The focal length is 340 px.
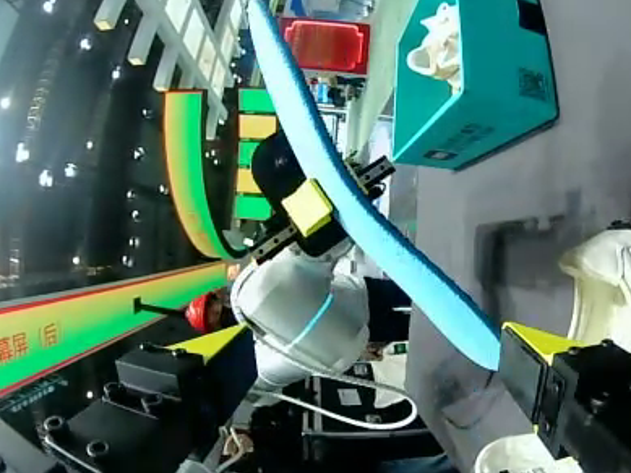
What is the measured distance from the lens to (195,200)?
7.580m

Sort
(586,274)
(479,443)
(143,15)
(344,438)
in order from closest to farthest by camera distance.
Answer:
(586,274) → (479,443) → (344,438) → (143,15)

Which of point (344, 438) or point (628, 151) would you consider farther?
point (344, 438)

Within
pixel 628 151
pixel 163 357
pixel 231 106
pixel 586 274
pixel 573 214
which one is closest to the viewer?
pixel 163 357

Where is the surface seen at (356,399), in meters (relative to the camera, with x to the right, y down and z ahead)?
(0.253, 1.199, 2.310)

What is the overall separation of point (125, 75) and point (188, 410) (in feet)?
25.584

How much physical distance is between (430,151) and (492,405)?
1.493ft

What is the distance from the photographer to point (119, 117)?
19.682ft

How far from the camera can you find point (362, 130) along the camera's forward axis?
22.757 ft

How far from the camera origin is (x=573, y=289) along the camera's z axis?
0.992 ft

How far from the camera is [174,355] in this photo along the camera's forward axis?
86 mm

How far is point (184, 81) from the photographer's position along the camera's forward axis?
753.2 centimetres

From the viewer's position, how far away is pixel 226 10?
7.327 meters

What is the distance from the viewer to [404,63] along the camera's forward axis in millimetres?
694

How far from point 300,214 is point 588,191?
0.311 metres

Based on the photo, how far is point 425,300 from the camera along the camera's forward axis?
162 mm

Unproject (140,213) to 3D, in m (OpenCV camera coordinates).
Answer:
(-4.023, -0.446, 7.114)

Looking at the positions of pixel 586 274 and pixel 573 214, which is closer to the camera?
pixel 586 274

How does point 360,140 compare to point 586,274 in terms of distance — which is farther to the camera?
point 360,140

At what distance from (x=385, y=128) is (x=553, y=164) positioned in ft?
17.235

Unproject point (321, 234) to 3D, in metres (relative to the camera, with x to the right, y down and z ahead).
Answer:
(0.005, -0.002, 0.271)

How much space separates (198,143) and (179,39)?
2.566 m

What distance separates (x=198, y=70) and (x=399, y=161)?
27.518 feet
